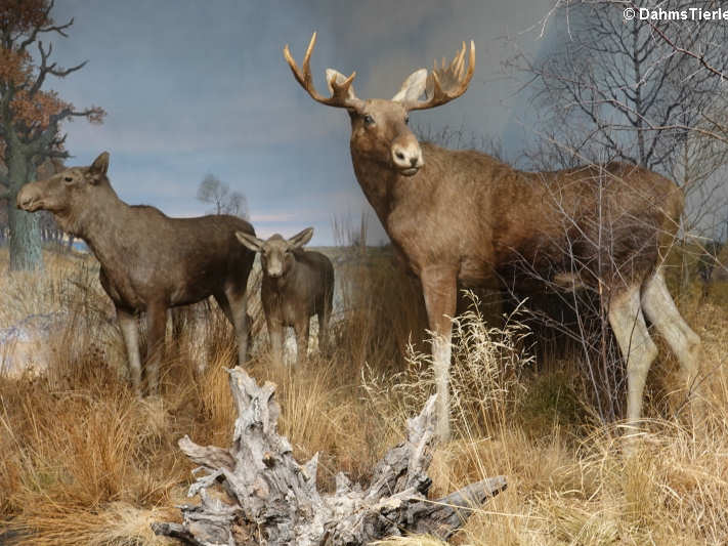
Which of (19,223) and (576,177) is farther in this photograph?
(19,223)

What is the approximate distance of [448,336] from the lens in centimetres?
401

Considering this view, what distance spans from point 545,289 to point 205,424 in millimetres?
2274

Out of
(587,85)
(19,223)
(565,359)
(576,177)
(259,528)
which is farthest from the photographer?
(19,223)

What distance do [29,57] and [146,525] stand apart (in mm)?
7780

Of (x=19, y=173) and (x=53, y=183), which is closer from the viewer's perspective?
(x=53, y=183)

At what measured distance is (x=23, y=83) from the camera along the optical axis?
8.99 metres

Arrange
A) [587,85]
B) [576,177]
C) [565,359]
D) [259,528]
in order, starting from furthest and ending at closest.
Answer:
[565,359]
[576,177]
[587,85]
[259,528]

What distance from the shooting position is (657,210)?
3663 millimetres

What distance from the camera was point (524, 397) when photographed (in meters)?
4.30

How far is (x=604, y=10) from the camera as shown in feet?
18.1

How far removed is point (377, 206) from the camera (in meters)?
4.23

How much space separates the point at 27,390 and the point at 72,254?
379 centimetres

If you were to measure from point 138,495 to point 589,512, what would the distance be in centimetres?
225

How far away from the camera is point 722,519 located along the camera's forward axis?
2.63 m

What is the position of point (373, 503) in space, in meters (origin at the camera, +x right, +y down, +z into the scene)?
(0.04, 0.92, 2.67)

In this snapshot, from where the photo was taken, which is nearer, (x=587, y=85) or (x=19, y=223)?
(x=587, y=85)

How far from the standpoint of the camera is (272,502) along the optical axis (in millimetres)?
2658

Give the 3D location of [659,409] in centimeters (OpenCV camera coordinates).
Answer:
(185, 85, 416)

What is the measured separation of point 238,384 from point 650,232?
234cm

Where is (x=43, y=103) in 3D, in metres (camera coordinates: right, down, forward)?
(-4.25, -2.24, 9.00)

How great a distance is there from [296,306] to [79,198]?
1.66 metres

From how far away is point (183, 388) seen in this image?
15.7ft
